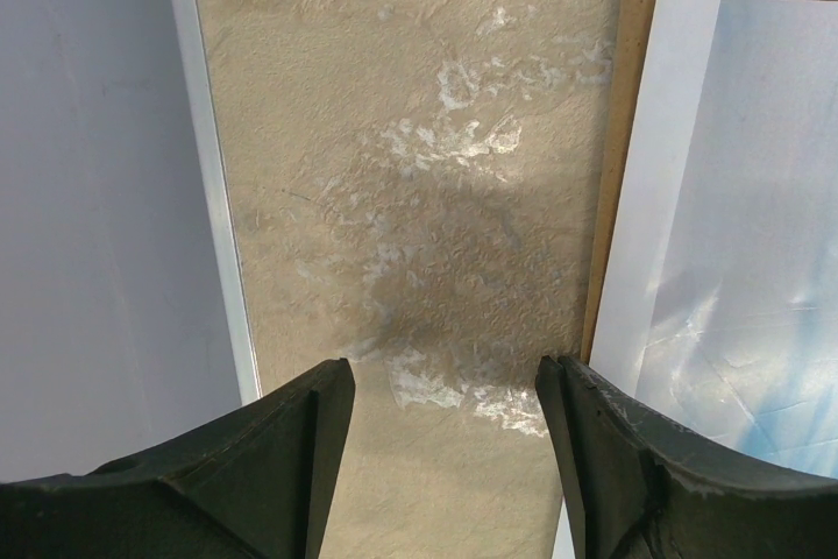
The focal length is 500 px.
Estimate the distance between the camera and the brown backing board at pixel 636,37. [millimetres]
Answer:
124 mm
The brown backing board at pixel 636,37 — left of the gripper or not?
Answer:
no
